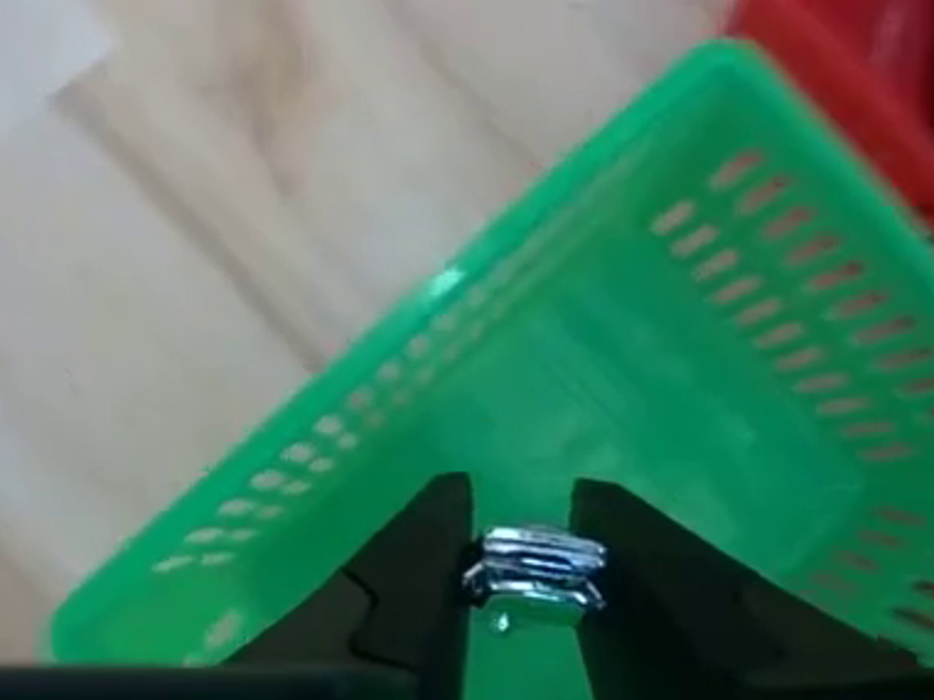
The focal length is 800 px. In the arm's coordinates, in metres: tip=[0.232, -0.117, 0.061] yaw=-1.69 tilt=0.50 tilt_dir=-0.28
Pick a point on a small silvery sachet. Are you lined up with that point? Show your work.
Small silvery sachet: at (534, 566)
Going straight down, the gripper lands at: (522, 501)
Gap right in the image: about -0.003 m
Gap up in the image: about -0.005 m
Image right, in the arm's axes = (cos(yaw), sin(yaw)) = (cos(-1.69), sin(-1.69)) = (-0.119, -0.993)
Image up, in the arm's axes = (-sin(yaw), cos(yaw)) = (0.993, -0.119)
Move = gap right * image right + gap up * image up = -0.003 * (-0.119, -0.993) + (-0.005) * (0.993, -0.119) = (-0.005, 0.004) m
New position = tip + move = (0.232, -0.117) + (-0.005, 0.004) = (0.227, -0.113) m
Length of the move = sqrt((-0.005)^2 + 0.004^2) = 0.006 m
Lined up (within 0.02 m)? 0.006 < 0.02, so yes
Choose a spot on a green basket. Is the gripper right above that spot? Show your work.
Green basket: at (716, 389)
Going straight down, the gripper lands at: (522, 501)
Gap right in the image: about 0.061 m
Gap up in the image: about 0.023 m
Image right, in the arm's axes = (cos(yaw), sin(yaw)) = (cos(-1.69), sin(-1.69)) = (-0.119, -0.993)
Image up, in the arm's axes = (-sin(yaw), cos(yaw)) = (0.993, -0.119)
Move = gap right * image right + gap up * image up = 0.061 * (-0.119, -0.993) + 0.023 * (0.993, -0.119) = (0.016, -0.063) m
New position = tip + move = (0.232, -0.117) + (0.016, -0.063) = (0.248, -0.180) m
Length of the move = sqrt(0.016^2 + (-0.063)^2) = 0.065 m
Lined up (within 0.02 m)? 0.065 >= 0.02, so no
